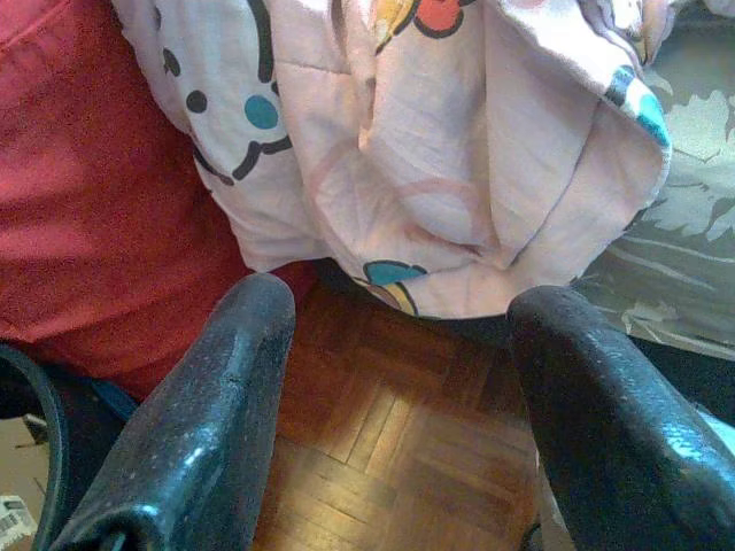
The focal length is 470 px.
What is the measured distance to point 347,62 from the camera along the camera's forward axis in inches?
11.50

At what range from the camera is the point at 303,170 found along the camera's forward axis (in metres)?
0.346

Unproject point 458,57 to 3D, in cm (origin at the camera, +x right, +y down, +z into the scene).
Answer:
(5.0, -11.8, 25.2)

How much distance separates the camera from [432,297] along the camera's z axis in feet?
1.283

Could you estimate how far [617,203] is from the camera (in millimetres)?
255

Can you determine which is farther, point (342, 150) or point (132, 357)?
point (132, 357)

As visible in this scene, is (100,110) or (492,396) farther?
(492,396)

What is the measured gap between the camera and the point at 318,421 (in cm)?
61.0

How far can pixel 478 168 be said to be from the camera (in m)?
0.280

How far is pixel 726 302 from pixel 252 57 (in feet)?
1.229

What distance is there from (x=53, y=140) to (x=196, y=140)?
104 mm

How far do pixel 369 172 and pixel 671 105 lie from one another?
7.08 inches

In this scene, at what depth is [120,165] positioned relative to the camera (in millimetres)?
409

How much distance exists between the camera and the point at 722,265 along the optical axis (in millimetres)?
293

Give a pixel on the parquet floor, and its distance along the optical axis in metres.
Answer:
(391, 436), 0.584 metres

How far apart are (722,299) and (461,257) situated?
182 millimetres

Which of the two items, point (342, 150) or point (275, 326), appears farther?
point (342, 150)

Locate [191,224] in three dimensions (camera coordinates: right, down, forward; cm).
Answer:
(-18.2, -5.2, 48.3)
